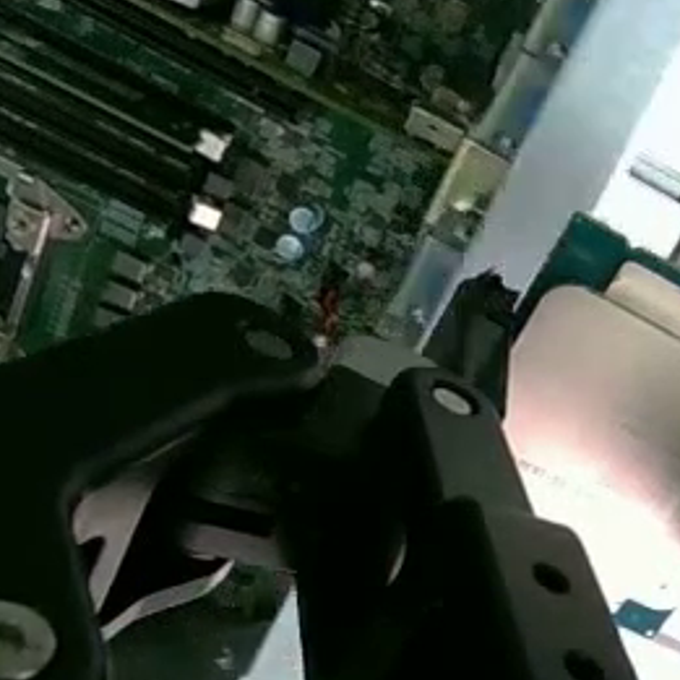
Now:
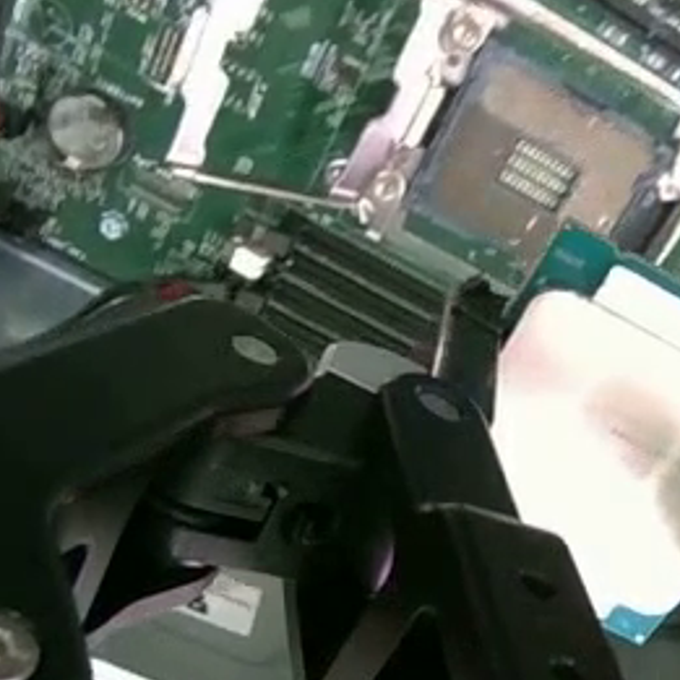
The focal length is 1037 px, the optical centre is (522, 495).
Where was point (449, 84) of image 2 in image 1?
out of view
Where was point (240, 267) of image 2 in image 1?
out of view
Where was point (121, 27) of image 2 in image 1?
out of view
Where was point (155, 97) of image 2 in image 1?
out of view
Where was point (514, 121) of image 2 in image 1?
out of view
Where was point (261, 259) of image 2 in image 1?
out of view
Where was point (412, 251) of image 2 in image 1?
out of view
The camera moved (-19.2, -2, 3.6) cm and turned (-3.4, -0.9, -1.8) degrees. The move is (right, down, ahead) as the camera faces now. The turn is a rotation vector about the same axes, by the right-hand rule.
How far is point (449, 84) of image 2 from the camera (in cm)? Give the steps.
Match in image 1: out of view, so can't triangulate
Depth ≈ 27.1 cm
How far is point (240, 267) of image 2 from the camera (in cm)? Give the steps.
Match in image 1: out of view, so can't triangulate
Depth ≈ 29.3 cm
